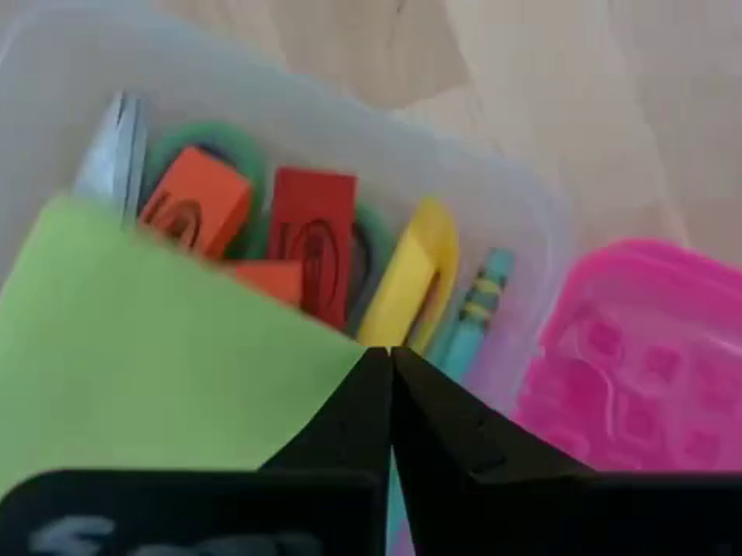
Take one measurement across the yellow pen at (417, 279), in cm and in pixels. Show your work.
Actual size ≈ 1.7 cm
Opposite edges: (388, 266), (449, 294)
Size in the image = √((449 - 388)² + (294 - 266)²) = 67 px
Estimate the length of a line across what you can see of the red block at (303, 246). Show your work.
Actual size ≈ 1.9 cm
Opposite edges: (269, 244), (350, 251)
Size in the image = √((350 - 269)² + (251 - 244)²) = 81 px
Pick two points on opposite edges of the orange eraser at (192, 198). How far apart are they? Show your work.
Actual size ≈ 2.0 cm
Opposite edges: (161, 180), (240, 227)
Size in the image = √((240 - 161)² + (227 - 180)²) = 92 px
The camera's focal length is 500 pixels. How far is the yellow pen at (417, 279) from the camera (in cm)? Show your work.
Distance = focal length · actual size / size in the image = 500 · 1.7 / 67 = 12.7 cm
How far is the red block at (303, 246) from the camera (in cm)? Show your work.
Distance = focal length · actual size / size in the image = 500 · 1.9 / 81 = 11.7 cm
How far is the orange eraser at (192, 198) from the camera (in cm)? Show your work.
Distance = focal length · actual size / size in the image = 500 · 2.0 / 92 = 10.9 cm
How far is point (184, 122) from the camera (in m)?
0.140
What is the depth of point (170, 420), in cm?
10.0
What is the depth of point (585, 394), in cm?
13.4
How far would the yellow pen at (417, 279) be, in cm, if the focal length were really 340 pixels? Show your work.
Distance = focal length · actual size / size in the image = 340 · 1.7 / 67 = 8.6 cm
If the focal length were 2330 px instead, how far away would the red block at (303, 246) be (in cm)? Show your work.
Distance = focal length · actual size / size in the image = 2330 · 1.9 / 81 = 54.7 cm
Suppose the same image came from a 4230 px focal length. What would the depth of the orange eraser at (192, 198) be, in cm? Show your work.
Distance = focal length · actual size / size in the image = 4230 · 2.0 / 92 = 92.0 cm
